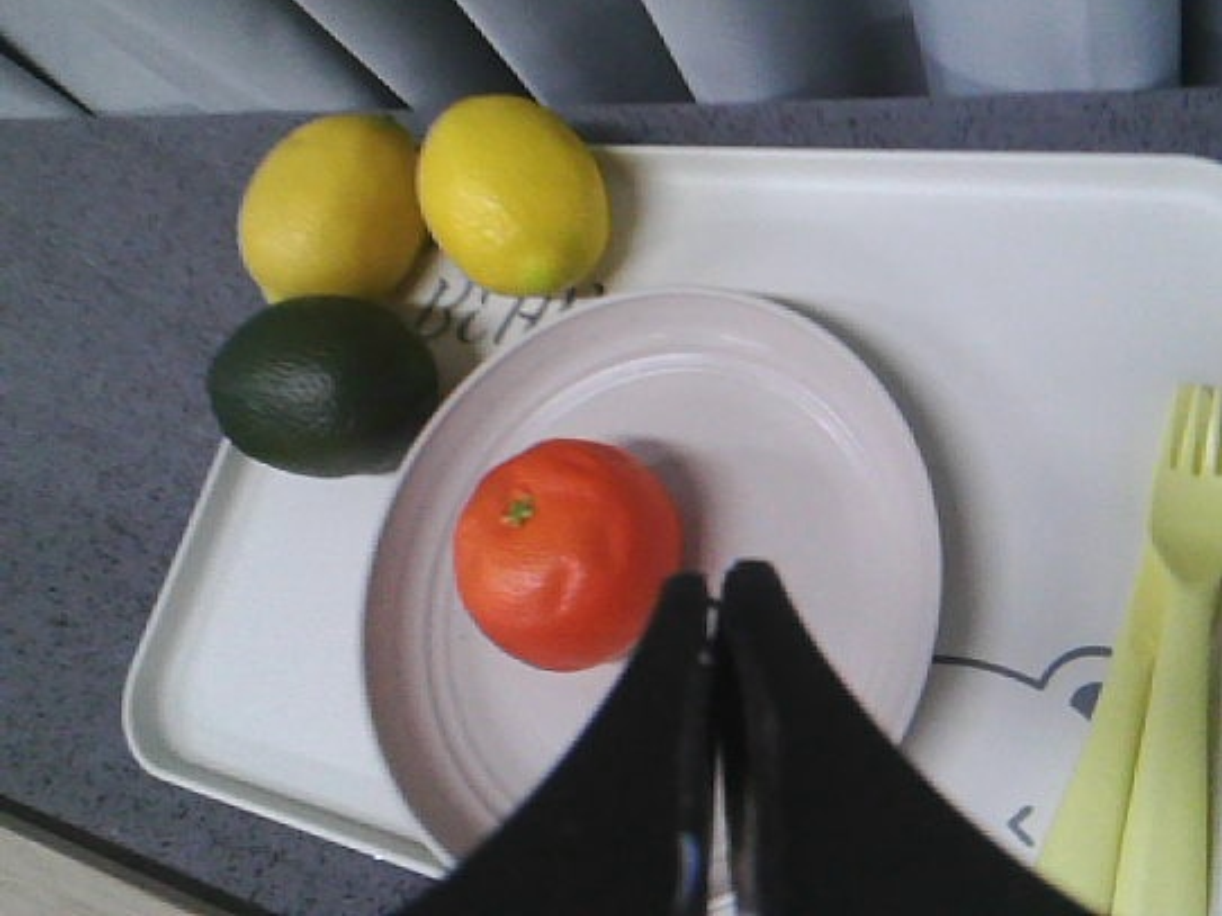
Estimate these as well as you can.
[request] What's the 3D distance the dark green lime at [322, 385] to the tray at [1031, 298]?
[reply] ~236 millimetres
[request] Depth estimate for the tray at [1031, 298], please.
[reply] ~358 millimetres
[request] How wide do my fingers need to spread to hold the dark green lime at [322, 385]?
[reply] ~80 millimetres
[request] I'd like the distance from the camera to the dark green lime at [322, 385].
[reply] ~374 millimetres
